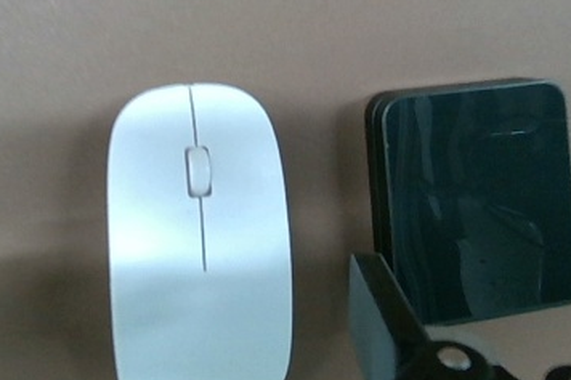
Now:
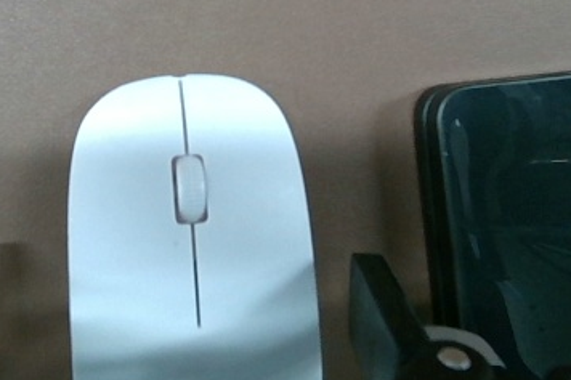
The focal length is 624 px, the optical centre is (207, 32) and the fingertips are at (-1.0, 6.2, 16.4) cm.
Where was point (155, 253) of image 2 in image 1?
[171, 217]
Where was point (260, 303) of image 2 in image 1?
[250, 253]
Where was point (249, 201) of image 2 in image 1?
[242, 180]
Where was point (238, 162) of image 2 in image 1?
[234, 152]
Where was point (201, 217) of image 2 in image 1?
[206, 192]
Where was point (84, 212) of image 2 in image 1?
[119, 187]
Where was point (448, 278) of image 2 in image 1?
[386, 236]
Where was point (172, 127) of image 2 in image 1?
[185, 125]
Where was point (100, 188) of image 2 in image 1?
[131, 169]
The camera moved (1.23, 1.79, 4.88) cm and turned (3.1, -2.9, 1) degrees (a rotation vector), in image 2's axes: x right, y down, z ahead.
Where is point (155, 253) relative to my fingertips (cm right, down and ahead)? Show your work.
Match in image 1: (171, 217)
Lens distortion: small
With the camera's turn undone = (171, 217) rotated by (-3.1, 2.9, -1) degrees = (206, 254)
Disparity in x = 206 - 155 = 51 px
Pixels from centre = 206 - 207 = -1 px
Depth = (focal length × move right - pixels from centre × move ahead) / disparity = (624 × 1.23 - (-1) × 4.88) / 51 = (767.52 - (-4.88)) / 51 = 772.4 / 51 = 15.1 cm
Right of the camera = (x - centre x) × depth / focal length = (155 - 207) × 15.1 / 624 = -1.3 cm
Down from the camera = (y - centre y) × depth / focal length = (253 - 32) × 15.1 / 624 = 5.3 cm
Offset = (right, down, depth) - fingertips = (-1.3, 5.3, 15.1) - (-1.0, 6.2, 16.4) = (-0.3, -0.9, -1.3) cm
Is that point where the fingertips would close? yes
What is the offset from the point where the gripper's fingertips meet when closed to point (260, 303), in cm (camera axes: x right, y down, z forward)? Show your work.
Match in image 1: (250, 253)
Lens distortion: small
With the camera's turn undone = (250, 253) rotated by (-3.1, 2.9, -1) degrees = (287, 292)
Disparity in x = 287 - 260 = 27 px
Pixels from centre = 287 - 207 = 80 px
Depth = (focal length × move right - pixels from centre × move ahead) / disparity = (624 × 1.23 - 80 × 4.88) / 27 = (767.52 - 390.4) / 27 = 377.12 / 27 = 14.0 cm
Right of the camera = (x - centre x) × depth / focal length = (260 - 207) × 14.0 / 624 = 1.2 cm
Down from the camera = (y - centre y) × depth / focal length = (303 - 32) × 14.0 / 624 = 6.1 cm
Offset = (right, down, depth) - fingertips = (1.2, 6.1, 14.0) - (-1.0, 6.2, 16.4) = (2.2, -0.1, -2.4) cm
Is that point where the fingertips would close? maybe
